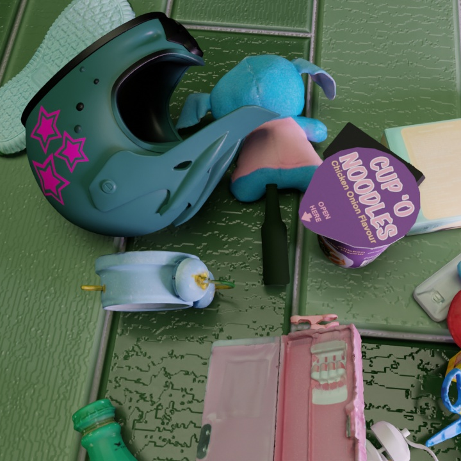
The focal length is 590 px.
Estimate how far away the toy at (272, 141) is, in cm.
76.5
